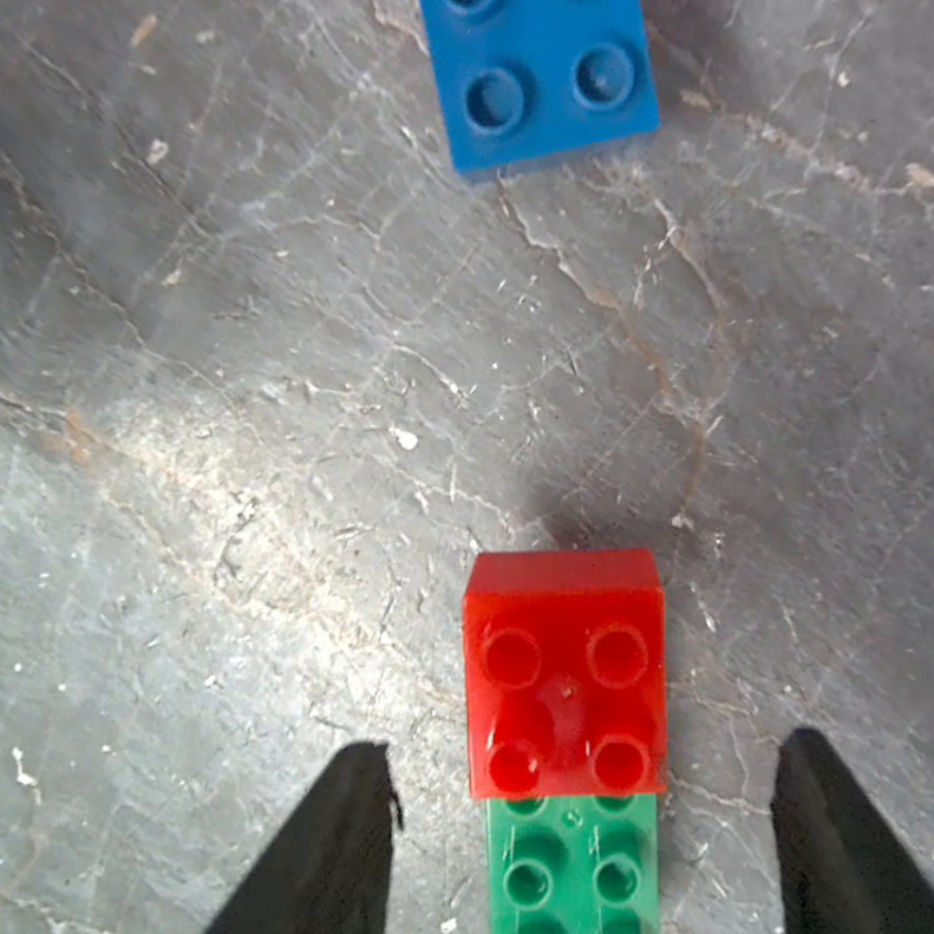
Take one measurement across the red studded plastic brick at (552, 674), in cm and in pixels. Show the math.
True size: about 3.1 cm
Edge pixels: (466, 676), (663, 672)
Size in the image = sqrt((663 - 466)^2 + (676 - 672)^2) = 197 px
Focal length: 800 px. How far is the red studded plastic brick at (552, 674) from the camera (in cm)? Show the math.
Distance = focal length * true size / size in the image = 800 * 3.1 / 197 = 12.6 cm
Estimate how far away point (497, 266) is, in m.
0.158
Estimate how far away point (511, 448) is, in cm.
16.1
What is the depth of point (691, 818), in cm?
16.7
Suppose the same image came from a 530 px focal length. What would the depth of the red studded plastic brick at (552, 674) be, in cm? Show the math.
Distance = focal length * true size / size in the image = 530 * 3.1 / 197 = 8.3 cm
